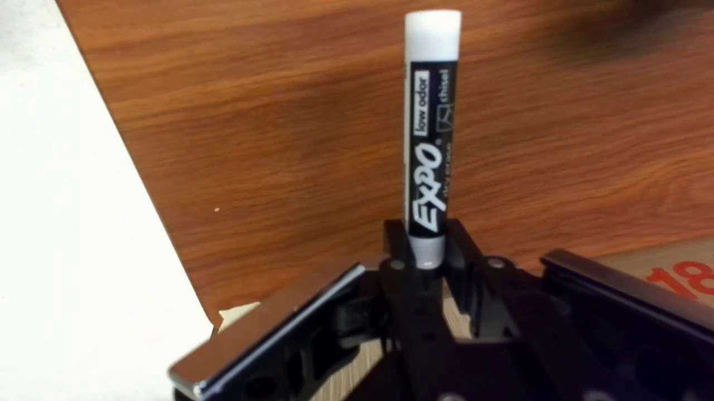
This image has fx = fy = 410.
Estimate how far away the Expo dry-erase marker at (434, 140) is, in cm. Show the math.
Actual span ≈ 1.6 cm
Opposite edges: (404, 140), (452, 140)
Span in pixels = 452 - 404 = 48 px
Distance from the camera = focal length · actual span / span in pixels = 410 · 1.6 / 48 = 13.7 cm
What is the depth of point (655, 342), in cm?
9.9
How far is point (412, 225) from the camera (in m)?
0.153
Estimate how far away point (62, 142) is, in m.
0.215
